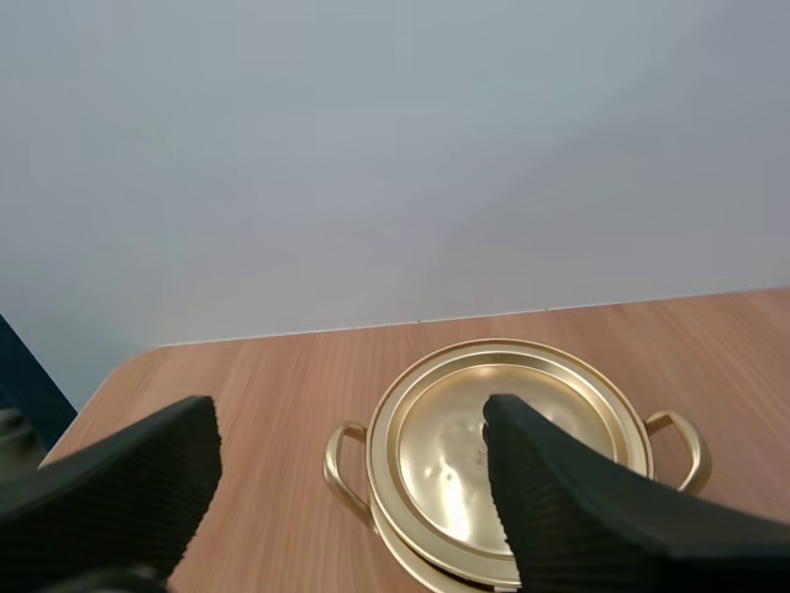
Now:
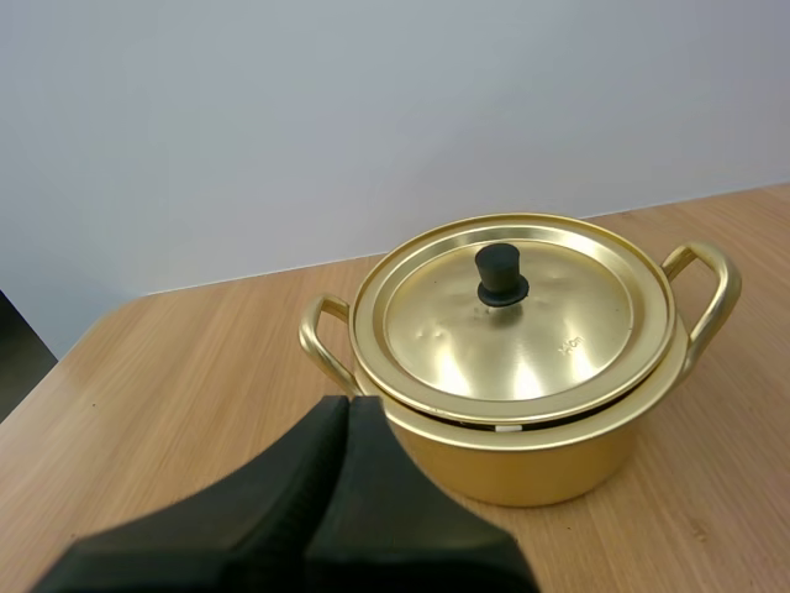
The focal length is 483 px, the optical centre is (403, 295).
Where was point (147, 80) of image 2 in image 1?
[179, 164]
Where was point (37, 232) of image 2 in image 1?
[59, 286]
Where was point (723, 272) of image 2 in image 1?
[696, 452]
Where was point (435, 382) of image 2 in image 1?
[442, 527]
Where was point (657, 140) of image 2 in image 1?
[651, 246]
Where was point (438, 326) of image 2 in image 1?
[447, 466]
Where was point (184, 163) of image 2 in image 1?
[207, 236]
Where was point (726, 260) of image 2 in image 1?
[700, 438]
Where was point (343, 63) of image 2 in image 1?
[366, 162]
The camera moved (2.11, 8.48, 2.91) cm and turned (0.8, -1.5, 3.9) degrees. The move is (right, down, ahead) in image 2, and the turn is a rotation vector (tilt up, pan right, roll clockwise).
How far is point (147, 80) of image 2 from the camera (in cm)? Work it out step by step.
Match in image 1: (179, 164)
Lens distortion: small
Without the rotation = (179, 164) rotated by (-0.8, 1.5, -3.9) degrees = (187, 188)
Parallax in y = 188 - 80 = 108 px
Pixels from centre = 188 - 295 = -107 px
Depth = (focal length · move down - pixels from centre · move ahead) / parallax = (483 · 8.48 - (-107) · 2.91) / 108 = (4095.84 - (-311.37)) / 108 = 4407.21 / 108 = 40.8 cm
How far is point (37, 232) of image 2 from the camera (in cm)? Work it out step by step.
Match in image 1: (59, 286)
Lens distortion: small
Without the rotation = (59, 286) rotated by (-0.8, 1.5, -3.9) degrees = (78, 315)
Parallax in y = 315 - 232 = 83 px
Pixels from centre = 315 - 295 = 20 px
Depth = (focal length · move down - pixels from centre · move ahead) / parallax = (483 · 8.48 - 20 · 2.91) / 83 = (4095.84 - 58.2) / 83 = 4037.64 / 83 = 48.6 cm
